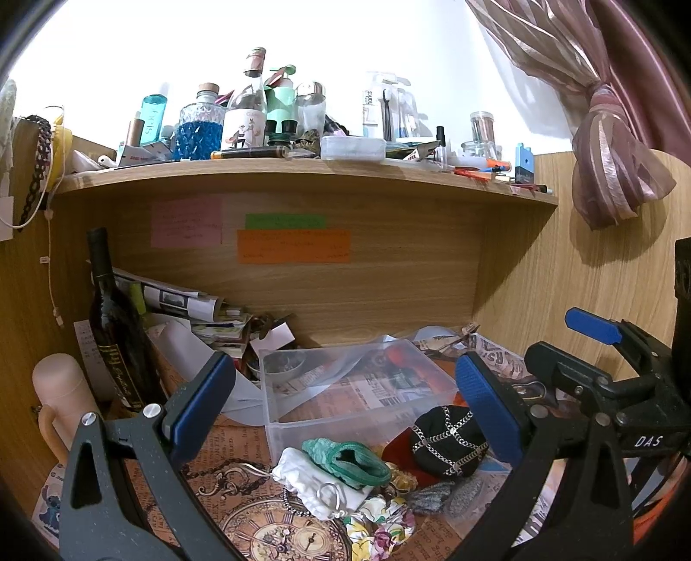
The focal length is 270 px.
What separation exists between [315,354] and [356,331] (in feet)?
0.493

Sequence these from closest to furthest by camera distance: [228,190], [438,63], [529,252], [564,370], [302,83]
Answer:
[564,370], [302,83], [228,190], [529,252], [438,63]

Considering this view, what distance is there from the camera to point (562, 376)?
0.090 metres

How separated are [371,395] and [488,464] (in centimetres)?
22.7

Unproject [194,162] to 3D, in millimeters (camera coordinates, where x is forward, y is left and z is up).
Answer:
(214, 149, 115)

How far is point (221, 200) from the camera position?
1.388 feet

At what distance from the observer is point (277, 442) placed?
24.7 cm

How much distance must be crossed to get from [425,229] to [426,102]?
0.301 meters

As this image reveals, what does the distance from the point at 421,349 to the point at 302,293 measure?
310mm

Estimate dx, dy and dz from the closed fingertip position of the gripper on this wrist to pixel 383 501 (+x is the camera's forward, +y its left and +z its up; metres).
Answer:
(0.055, -0.036, -0.178)

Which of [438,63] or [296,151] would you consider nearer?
[296,151]

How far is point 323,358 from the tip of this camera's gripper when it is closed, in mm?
316

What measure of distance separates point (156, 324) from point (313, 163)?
0.294 meters

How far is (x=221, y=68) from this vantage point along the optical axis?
36.2 cm

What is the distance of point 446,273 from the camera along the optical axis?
22.35 inches

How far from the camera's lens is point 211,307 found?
338mm

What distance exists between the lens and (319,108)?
1.088 feet

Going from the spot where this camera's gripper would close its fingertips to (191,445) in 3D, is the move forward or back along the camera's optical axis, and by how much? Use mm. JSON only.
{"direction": "back", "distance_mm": 69}

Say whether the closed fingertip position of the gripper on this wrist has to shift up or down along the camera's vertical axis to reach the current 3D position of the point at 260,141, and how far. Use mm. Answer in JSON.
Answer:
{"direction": "up", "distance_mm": 191}

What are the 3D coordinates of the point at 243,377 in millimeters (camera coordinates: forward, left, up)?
(381, 163, -157)

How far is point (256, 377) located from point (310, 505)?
0.889 feet

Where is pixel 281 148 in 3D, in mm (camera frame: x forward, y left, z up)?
(230, 63, 126)

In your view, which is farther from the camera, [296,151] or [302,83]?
[302,83]

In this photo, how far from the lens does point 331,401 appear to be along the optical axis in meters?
0.392

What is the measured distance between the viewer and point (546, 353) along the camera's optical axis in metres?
0.105

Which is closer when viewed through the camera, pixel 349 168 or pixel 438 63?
pixel 349 168

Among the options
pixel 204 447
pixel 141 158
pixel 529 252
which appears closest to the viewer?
pixel 141 158
